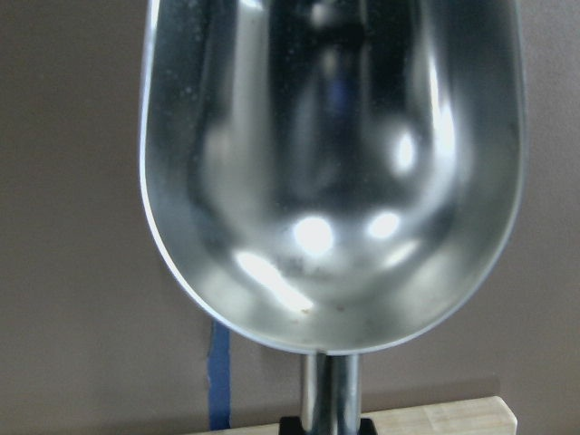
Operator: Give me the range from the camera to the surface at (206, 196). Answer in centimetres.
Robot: roughly 13.2 cm
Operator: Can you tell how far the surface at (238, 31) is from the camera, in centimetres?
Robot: roughly 13.1 cm
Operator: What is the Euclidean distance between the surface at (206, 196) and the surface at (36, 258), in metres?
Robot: roughly 0.078 m
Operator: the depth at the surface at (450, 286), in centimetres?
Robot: roughly 13.0 cm
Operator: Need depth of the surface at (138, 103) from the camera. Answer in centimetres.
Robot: roughly 14.4 cm
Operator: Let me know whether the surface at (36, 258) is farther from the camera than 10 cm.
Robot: yes
